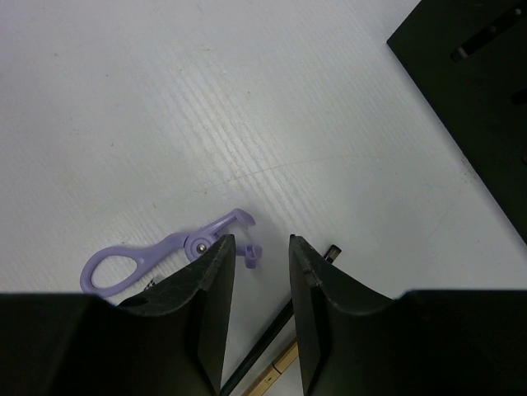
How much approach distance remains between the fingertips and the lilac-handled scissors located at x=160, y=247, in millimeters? 14 mm
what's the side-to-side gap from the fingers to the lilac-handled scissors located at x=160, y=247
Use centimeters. 5.5 cm left
